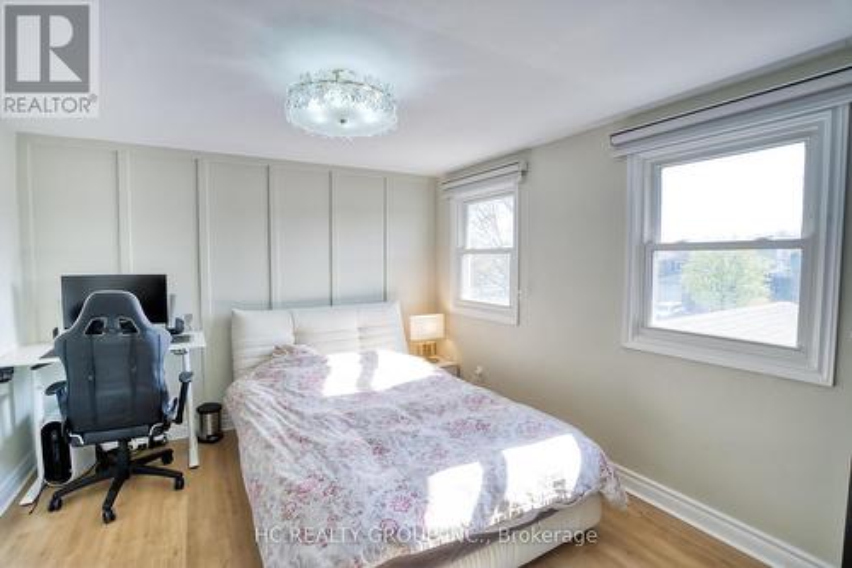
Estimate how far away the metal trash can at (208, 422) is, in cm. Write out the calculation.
Endpoints: (209, 402), (211, 443)
Actual size ~ 33.4 cm
Size in pixels = sqrt((211 - 209)**2 + (443 - 402)**2) = 41 px
Focal length ~ 400 px
Depth = focal length * actual size / size in pixels = 400 * 33.4 / 41 = 325.9 cm
